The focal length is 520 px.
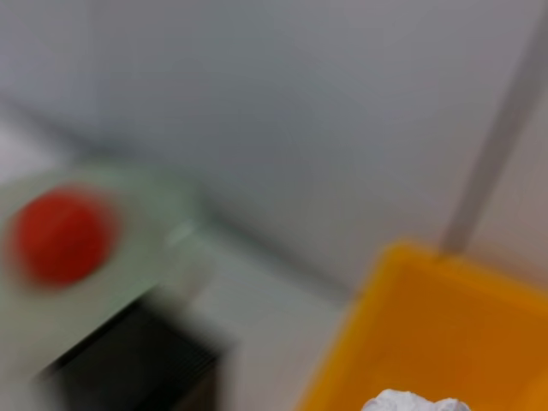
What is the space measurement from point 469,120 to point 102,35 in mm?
339

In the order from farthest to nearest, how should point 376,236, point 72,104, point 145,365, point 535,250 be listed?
point 72,104 → point 376,236 → point 535,250 → point 145,365

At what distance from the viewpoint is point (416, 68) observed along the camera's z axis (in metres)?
0.340

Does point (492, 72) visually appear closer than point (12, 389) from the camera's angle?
Yes

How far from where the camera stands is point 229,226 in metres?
0.523

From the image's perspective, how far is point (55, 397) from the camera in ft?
0.978

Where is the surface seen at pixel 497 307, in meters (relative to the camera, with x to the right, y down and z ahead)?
(0.157, 0.073, 0.377)

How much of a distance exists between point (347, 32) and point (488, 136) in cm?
11.7

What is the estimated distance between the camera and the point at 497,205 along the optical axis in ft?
1.191

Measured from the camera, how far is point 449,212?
384mm

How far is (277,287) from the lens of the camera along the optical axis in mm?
494

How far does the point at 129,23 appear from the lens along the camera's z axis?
45.9 cm

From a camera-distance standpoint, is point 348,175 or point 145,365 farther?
point 348,175

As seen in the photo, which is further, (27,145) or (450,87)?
(27,145)

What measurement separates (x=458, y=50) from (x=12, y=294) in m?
0.410

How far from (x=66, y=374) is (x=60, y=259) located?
16.3 centimetres

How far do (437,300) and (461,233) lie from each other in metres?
0.055

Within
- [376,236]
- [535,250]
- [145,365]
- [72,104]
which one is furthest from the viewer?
[72,104]

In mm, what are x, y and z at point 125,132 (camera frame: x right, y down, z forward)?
(-159, -77, 538)

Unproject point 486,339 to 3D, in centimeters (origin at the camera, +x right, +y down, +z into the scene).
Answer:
(15.4, 9.9, 38.9)

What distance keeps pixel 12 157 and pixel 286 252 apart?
37.0cm

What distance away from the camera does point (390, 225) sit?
1.359 feet

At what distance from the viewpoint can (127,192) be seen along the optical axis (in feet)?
1.655
